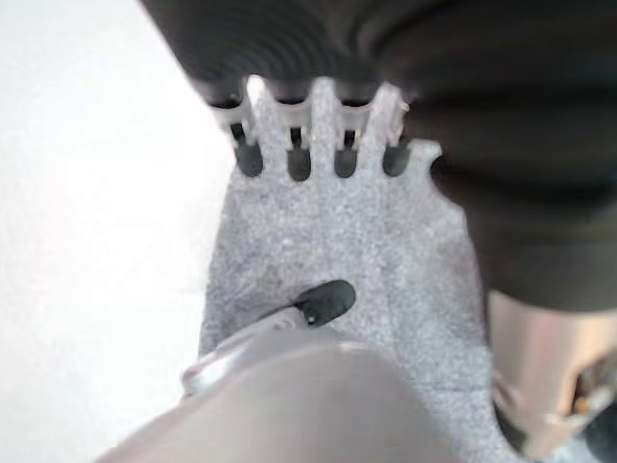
Report the depth value at the point at [316, 376].
(A) 30 cm
(B) 13 cm
(C) 46 cm
(D) 20 cm
D
Report the depth value at the point at [321, 98].
(A) 49 cm
(B) 69 cm
B
Report the depth value at the point at [162, 379].
(A) 281 cm
(B) 169 cm
(C) 102 cm
(D) 61 cm
D
Report the depth value at the point at [13, 321].
(A) 31 cm
(B) 64 cm
B
Report the depth value at the point at [100, 406].
(A) 14 cm
(B) 60 cm
(C) 29 cm
B
Report the depth value at the point at [580, 264].
(A) 2 cm
(B) 4 cm
(C) 8 cm
B
Looking at this photo, what's the depth of the point at [166, 173]?
(A) 39 cm
(B) 22 cm
(C) 69 cm
C
Estimate the distance that separates the point at [321, 98] and the point at [580, 264].
(A) 45 cm
(B) 71 cm
(C) 29 cm
B
